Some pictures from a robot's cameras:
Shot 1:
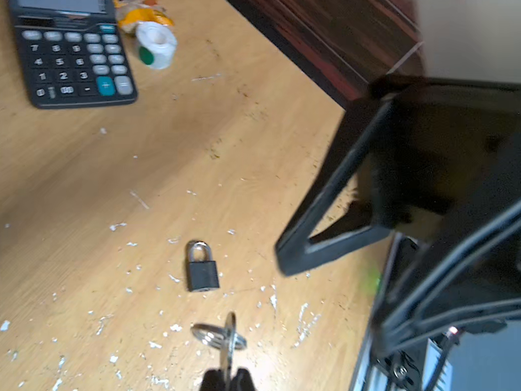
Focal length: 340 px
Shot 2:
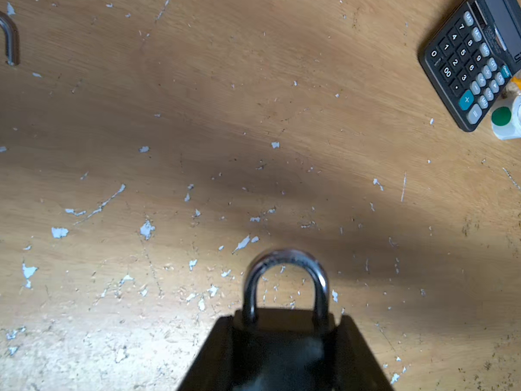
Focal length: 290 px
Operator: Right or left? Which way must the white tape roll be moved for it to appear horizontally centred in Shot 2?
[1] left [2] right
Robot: [1] left
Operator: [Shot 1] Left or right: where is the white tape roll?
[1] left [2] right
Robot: [1] left
